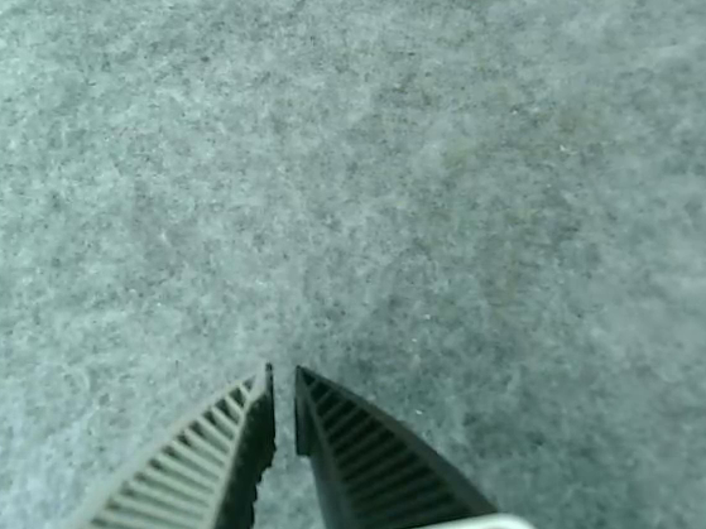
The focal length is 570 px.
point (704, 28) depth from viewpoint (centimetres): 17
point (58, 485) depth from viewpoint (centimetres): 14
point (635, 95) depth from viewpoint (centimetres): 17
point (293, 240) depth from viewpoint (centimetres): 15
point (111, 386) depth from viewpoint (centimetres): 14
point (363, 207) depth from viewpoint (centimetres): 16
